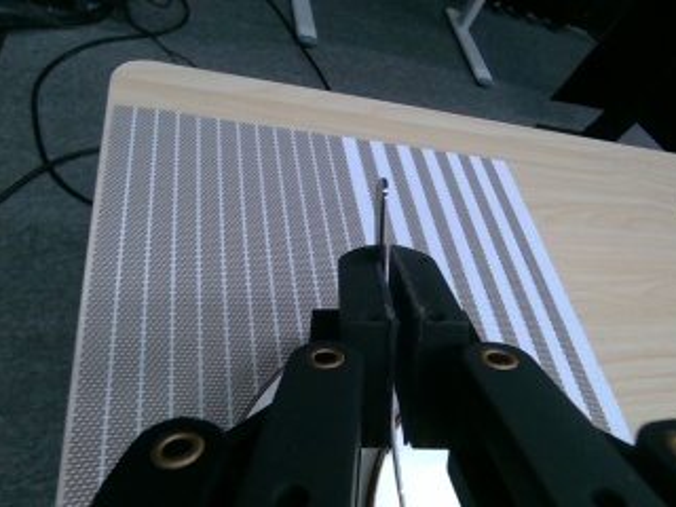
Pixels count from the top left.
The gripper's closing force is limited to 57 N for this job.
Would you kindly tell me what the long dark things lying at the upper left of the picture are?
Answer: Black cables
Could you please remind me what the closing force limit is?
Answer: 57 N
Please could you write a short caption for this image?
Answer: A robot gripper grasps a slim metal item over a striped placemat on a table.
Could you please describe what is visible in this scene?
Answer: A black gripper holds a thin metal object upright above a striped, woven-looking mat on a light wooden table. Something round and partly hidden, with a bright white surface, sits beneath the gripper. Beyond the table there is a dark carpeted floor with black cables and some metal furniture legs.
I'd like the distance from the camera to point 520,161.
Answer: Approx. 40.1 cm
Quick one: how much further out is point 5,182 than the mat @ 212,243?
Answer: Approx. 68.6 cm
